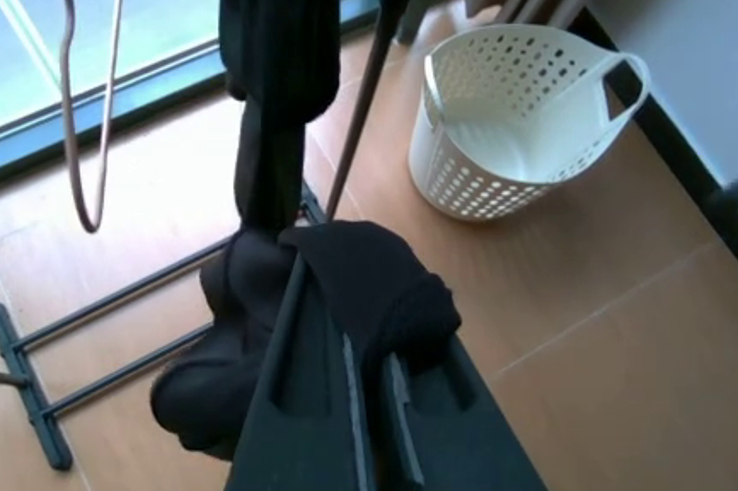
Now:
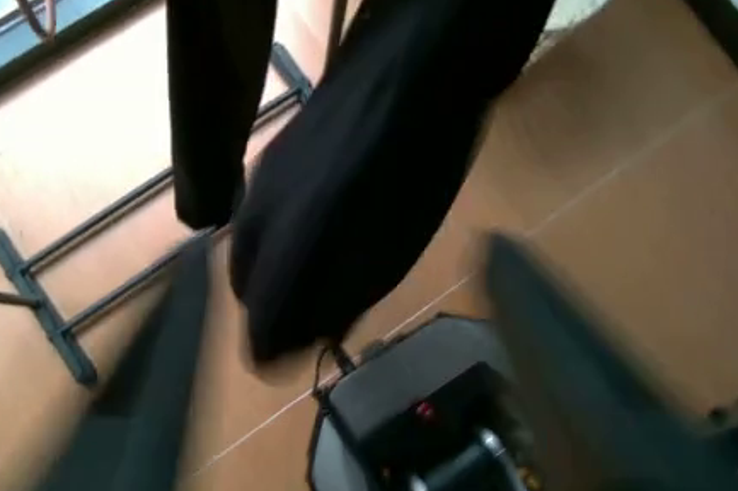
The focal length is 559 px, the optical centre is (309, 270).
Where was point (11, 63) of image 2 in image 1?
[36, 153]
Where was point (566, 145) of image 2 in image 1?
[552, 283]
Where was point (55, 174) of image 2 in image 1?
[64, 258]
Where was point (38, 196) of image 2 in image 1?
[44, 278]
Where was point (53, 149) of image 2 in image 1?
[66, 234]
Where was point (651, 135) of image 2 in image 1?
[633, 281]
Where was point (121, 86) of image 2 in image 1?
[140, 183]
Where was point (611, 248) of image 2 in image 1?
[590, 386]
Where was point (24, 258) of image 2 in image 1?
[20, 336]
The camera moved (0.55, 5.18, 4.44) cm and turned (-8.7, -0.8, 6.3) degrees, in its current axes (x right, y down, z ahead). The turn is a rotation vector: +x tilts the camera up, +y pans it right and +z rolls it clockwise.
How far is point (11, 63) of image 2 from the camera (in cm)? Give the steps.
In image 1: (36, 153)
Lens distortion: small
With the camera's turn undone = (36, 153) rotated by (8.7, 0.8, -6.3) degrees = (19, 94)
Disparity in y = 94 − 63 = 31 px
Pixels from centre = 94 − 270 = -176 px
Depth = (focal length × move down − pixels from centre × move ahead) ÷ disparity = (559 × 5.18 − (-176) × 4.44) ÷ 31 = (2895.62 − (-781.44)) ÷ 31 = 3677.06 ÷ 31 = 118.6 cm
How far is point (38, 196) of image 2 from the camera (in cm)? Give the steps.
In image 1: (44, 278)
Lens distortion: small
With the camera's turn undone = (44, 278) rotated by (8.7, 0.8, -6.3) degrees = (50, 222)
Disparity in y = 222 − 196 = 26 px
Pixels from centre = 222 − 270 = -48 px
Depth = (focal length × move down − pixels from centre × move ahead) ÷ disparity = (559 × 5.18 − (-48) × 4.44) ÷ 26 = (2895.62 − (-213.12)) ÷ 26 = 3108.74 ÷ 26 = 119.6 cm
